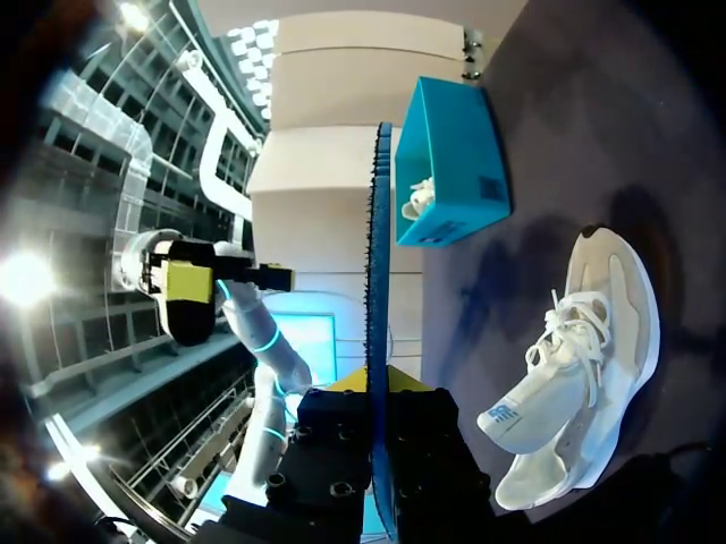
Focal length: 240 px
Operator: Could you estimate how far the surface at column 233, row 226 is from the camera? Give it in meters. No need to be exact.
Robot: Close to 5.84 m.
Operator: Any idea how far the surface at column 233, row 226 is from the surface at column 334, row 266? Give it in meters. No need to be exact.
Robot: Somewhere around 5.67 m.
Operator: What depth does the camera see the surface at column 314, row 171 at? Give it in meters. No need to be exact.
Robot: About 1.60 m.
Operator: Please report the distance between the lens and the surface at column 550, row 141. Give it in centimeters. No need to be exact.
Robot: 22 cm, roughly.
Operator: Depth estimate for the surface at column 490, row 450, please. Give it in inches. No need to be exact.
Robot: The camera is 14 in from the surface at column 490, row 450.
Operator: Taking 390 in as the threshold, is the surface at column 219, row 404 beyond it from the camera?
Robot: nope
